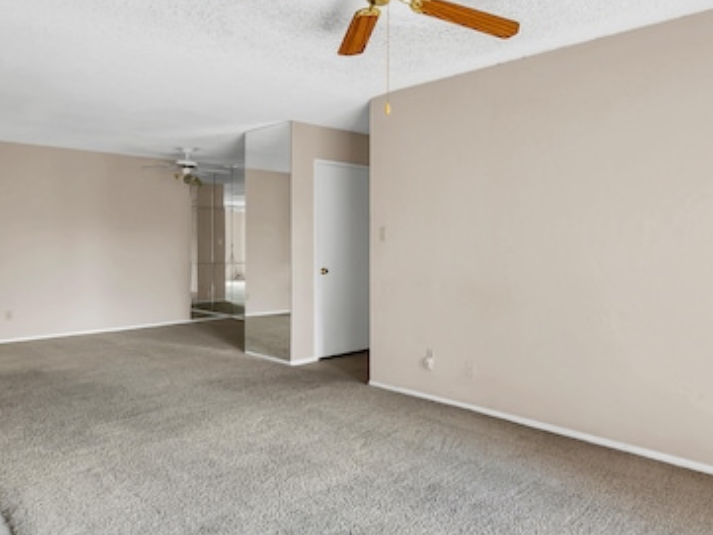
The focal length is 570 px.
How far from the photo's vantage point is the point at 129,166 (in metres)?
8.11

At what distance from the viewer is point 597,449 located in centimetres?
316

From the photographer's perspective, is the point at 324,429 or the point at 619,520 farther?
the point at 324,429

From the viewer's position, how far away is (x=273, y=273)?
233 inches

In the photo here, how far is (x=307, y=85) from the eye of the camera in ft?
14.2

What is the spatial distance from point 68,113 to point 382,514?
186 inches

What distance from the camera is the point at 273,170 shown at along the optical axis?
589 centimetres

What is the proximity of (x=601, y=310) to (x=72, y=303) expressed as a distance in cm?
674

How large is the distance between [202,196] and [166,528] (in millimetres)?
6160

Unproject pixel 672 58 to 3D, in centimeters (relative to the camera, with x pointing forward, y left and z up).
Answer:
(276, -168, 112)

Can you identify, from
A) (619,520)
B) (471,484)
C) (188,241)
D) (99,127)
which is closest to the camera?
(619,520)

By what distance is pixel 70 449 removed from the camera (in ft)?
12.0

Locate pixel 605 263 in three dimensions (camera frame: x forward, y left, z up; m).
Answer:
(3.14, -1.45, 0.02)

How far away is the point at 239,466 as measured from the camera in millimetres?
3249

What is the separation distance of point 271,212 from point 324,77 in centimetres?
205

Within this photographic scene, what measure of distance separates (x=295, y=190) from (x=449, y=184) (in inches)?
77.2

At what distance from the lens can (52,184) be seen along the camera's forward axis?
24.9ft

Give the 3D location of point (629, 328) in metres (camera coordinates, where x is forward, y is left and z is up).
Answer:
(3.04, -1.54, -0.35)

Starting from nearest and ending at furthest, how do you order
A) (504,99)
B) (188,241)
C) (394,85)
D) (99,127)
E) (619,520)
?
(619,520)
(504,99)
(394,85)
(99,127)
(188,241)

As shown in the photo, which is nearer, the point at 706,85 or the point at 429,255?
the point at 706,85

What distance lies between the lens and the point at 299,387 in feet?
15.8

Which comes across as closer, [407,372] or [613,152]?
[613,152]

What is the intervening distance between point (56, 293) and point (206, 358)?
8.89ft
